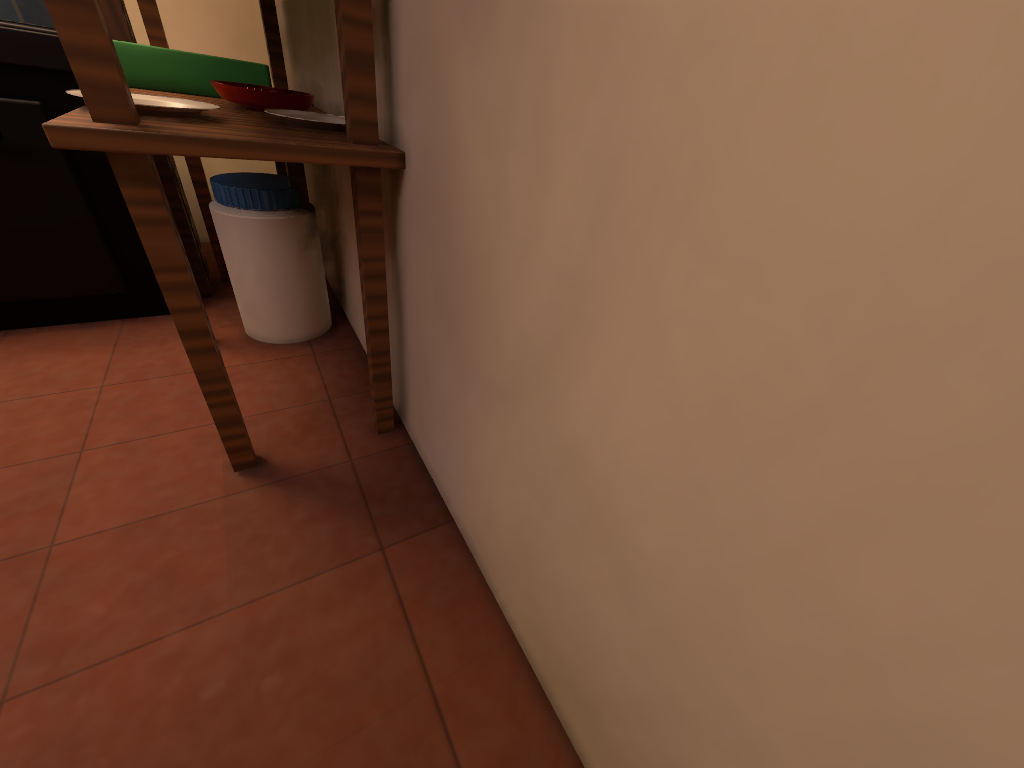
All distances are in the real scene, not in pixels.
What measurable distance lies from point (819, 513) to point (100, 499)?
4.442 feet

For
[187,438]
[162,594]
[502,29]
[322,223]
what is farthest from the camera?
[322,223]

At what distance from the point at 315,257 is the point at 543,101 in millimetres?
1309

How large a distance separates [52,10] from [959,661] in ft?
3.65

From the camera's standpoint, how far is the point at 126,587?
781 mm

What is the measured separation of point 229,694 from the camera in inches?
26.41

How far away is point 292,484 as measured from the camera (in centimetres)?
102.4

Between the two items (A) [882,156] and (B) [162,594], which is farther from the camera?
(B) [162,594]

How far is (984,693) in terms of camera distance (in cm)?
21.5

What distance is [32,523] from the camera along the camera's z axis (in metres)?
0.86

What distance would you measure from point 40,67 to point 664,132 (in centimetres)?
176.0

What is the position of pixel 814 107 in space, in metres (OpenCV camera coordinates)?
(0.173, -0.158, 0.225)

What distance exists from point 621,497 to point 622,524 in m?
0.03

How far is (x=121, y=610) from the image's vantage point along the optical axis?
74.9cm

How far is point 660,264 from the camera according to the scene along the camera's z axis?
1.092 ft

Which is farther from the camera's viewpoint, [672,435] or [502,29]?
[502,29]

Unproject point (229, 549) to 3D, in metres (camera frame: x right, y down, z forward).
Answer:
(-0.622, 0.364, 0.868)

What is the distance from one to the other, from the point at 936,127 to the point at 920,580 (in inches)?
9.53

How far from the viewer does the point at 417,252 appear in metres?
0.83

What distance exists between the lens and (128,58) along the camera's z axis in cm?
104.6

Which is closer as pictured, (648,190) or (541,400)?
(648,190)

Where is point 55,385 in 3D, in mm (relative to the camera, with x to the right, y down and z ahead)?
(-1386, 5, 1197)

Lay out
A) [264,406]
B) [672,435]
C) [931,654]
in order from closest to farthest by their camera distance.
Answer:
1. [931,654]
2. [672,435]
3. [264,406]
